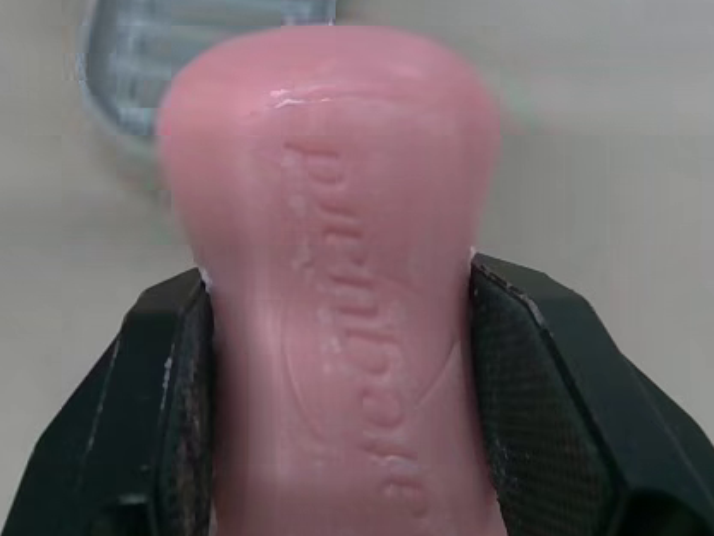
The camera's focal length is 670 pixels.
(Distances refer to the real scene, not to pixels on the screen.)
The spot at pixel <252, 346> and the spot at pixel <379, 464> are 0.020 meters apart.
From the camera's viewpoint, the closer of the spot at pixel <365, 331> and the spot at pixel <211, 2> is the spot at pixel <365, 331>.
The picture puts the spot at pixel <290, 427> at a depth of 0.082 meters.
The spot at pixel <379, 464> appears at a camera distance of 0.082 meters.
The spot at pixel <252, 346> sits 0.084 meters from the camera.
